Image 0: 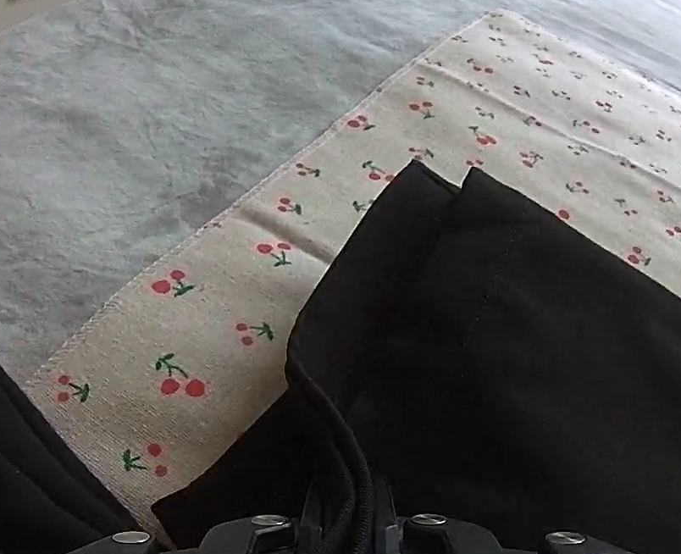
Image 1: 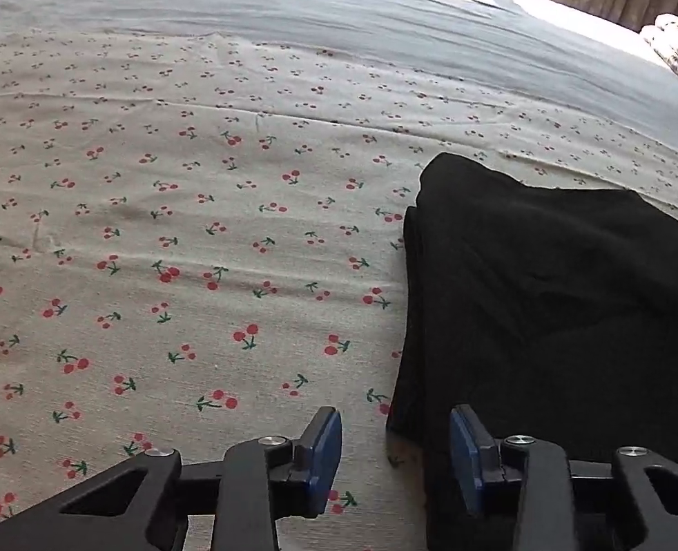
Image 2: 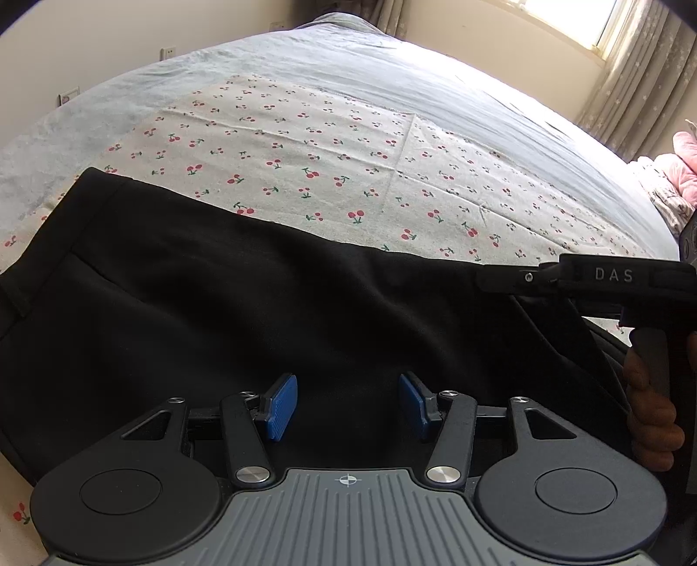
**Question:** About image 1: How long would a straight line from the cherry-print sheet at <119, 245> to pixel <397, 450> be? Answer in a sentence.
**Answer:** The actual distance between the cherry-print sheet at <119, 245> and pixel <397, 450> is close to 197 mm.

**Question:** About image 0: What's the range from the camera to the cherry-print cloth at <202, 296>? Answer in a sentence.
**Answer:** The camera sees the cherry-print cloth at <202, 296> at a depth of 223 mm.

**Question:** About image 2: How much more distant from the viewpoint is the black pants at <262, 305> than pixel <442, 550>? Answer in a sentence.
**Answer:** From the viewpoint, the black pants at <262, 305> are farther than pixel <442, 550> by approximately 119 mm.

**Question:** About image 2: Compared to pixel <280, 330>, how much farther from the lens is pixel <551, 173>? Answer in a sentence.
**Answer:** Relative to the camera, pixel <551, 173> is deeper than pixel <280, 330> by 303 mm.

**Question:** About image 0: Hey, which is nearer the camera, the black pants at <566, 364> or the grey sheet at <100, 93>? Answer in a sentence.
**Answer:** Of the grey sheet at <100, 93> and the black pants at <566, 364>, the one nearer the lens is the black pants.

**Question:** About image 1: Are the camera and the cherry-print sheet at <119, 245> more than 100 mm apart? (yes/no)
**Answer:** yes

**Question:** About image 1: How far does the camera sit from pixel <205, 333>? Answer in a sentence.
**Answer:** Seen from the camera, pixel <205, 333> lies at a depth of 256 mm.

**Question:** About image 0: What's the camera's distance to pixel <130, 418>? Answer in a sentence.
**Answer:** The camera's distance to pixel <130, 418> comes out to 185 mm.

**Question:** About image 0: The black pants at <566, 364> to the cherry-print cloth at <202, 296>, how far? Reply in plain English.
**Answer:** Straight-line distance, the black pants at <566, 364> to the cherry-print cloth at <202, 296>: 126 mm.

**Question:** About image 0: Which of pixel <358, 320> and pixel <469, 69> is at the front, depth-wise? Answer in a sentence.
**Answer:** In the depth comparison of pixel <358, 320> and pixel <469, 69>, the closer one is pixel <358, 320>.

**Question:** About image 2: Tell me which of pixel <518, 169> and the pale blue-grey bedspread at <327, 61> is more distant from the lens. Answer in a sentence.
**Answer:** Between pixel <518, 169> and the pale blue-grey bedspread at <327, 61>, the one lying at greater depth is the pale blue-grey bedspread at <327, 61>.

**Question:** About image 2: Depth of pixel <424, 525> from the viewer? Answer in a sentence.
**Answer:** Pixel <424, 525> is at a depth of 46 mm.

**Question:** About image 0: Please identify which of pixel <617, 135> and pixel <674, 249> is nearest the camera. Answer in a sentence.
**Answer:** Of pixel <617, 135> and pixel <674, 249>, the camera is closer to pixel <674, 249>.

